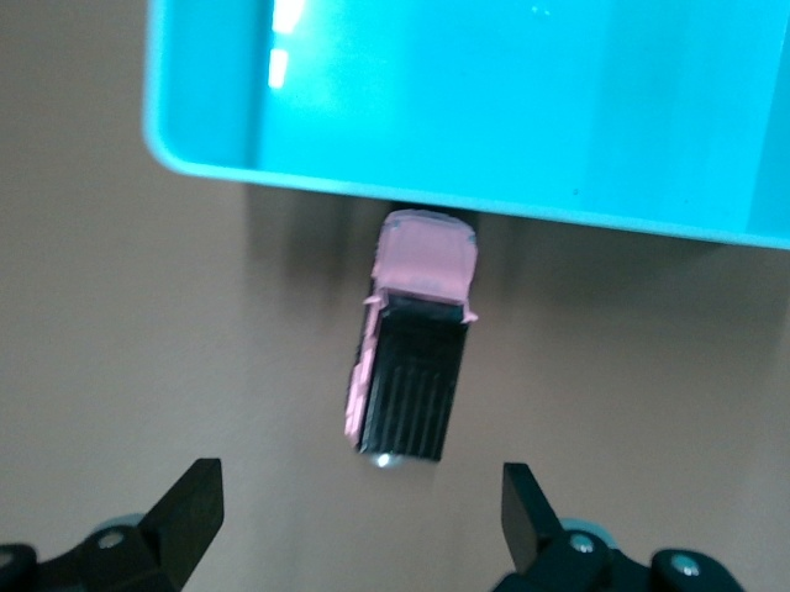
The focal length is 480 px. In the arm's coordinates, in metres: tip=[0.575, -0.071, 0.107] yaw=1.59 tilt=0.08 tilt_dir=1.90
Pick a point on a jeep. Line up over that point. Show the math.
Jeep: pixel (414, 359)
Going straight down, the gripper lands at: (363, 406)
Offset right in the picture ≈ 0.025 m
Offset up in the picture ≈ 0.023 m
Picture right, in the arm's axes = (cos(yaw), sin(yaw)) = (cos(1.59), sin(1.59)) = (-0.019, 1.000)
Picture up, in the arm's axes = (-sin(yaw), cos(yaw)) = (-1.000, -0.019)
Move = offset right · picture right + offset up · picture up = 0.025 · (-0.019, 1.000) + 0.023 · (-1.000, -0.019) = (-0.023, 0.025) m
Goal = tip + move = (0.575, -0.071) + (-0.023, 0.025) = (0.552, -0.046) m
Length of the move = √((-0.023)² + 0.025²) = 0.034 m
Lined up already (within 0.02 m)? 0.034 ≥ 0.02, so no
